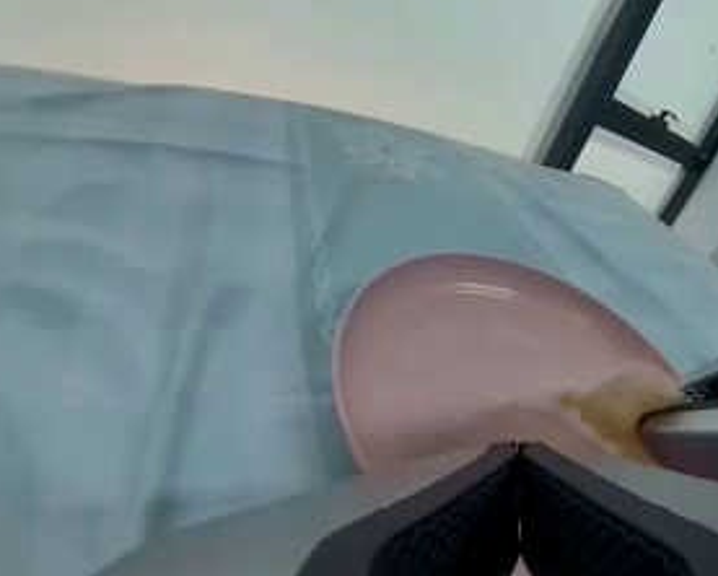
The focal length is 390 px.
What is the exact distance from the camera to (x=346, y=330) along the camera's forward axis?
21.8 centimetres

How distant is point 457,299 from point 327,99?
79.0 centimetres

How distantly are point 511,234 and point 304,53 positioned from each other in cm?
68.9

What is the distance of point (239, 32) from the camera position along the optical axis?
77.4 cm

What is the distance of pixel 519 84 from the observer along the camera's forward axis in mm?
961

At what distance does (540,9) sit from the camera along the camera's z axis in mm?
811

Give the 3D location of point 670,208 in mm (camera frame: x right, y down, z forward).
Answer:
(1425, -365, 1407)

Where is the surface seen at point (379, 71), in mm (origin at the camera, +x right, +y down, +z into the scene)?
(22, -519, 888)

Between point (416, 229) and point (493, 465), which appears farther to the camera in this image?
point (416, 229)

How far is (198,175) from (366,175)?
0.18 m

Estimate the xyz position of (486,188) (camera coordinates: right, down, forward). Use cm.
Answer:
(17.4, -14.3, 52.6)

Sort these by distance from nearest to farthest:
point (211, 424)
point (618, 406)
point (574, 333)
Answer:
point (618, 406) → point (211, 424) → point (574, 333)

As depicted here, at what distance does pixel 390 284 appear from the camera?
263 millimetres

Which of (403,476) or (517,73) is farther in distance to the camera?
(517,73)

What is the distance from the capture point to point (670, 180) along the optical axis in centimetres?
133.9

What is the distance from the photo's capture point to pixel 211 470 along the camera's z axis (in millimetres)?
176

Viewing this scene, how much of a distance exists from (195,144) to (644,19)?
3.892 feet

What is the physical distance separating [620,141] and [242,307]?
1.44 meters

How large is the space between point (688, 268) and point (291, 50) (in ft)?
3.04

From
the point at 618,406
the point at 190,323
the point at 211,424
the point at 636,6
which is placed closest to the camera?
the point at 618,406

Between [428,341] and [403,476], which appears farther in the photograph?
[428,341]

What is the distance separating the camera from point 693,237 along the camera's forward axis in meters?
1.31

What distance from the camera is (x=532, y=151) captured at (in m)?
1.13
